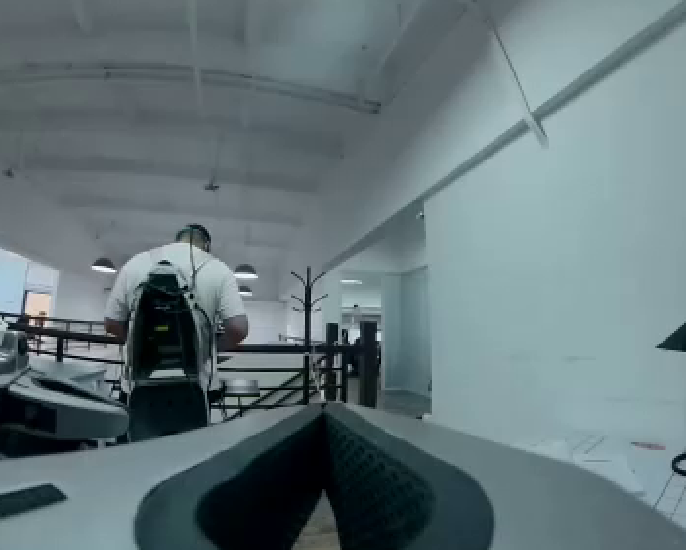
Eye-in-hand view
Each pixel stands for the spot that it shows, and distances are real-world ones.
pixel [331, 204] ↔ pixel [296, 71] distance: 2.2 m
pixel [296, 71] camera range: 2.4 m
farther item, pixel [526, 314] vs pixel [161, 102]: Pixel [161, 102]
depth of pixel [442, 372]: 1.8 m
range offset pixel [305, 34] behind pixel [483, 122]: 0.5 m
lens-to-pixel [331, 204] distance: 4.4 m
